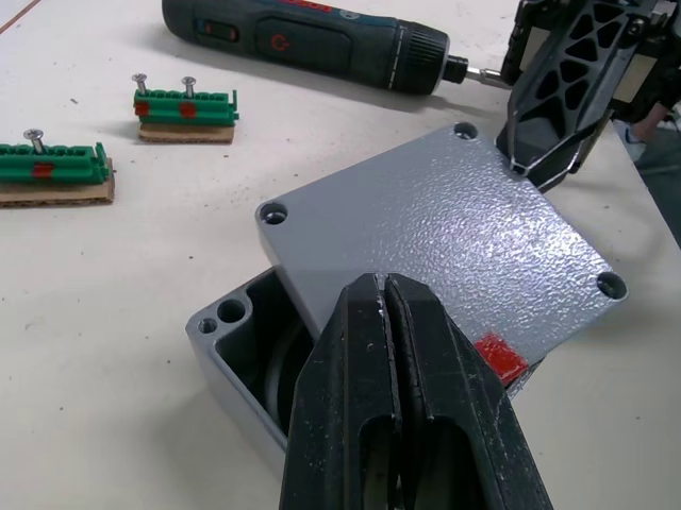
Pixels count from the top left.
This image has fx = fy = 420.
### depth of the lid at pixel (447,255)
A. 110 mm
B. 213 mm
A

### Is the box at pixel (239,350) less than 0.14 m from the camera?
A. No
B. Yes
B

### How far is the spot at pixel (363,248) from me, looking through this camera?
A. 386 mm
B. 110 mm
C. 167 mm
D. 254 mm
B

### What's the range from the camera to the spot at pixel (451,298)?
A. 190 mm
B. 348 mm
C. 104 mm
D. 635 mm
C

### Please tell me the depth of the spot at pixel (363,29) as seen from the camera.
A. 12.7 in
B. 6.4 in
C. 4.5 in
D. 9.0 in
D

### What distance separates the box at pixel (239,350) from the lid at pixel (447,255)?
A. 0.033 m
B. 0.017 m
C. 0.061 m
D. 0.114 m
C

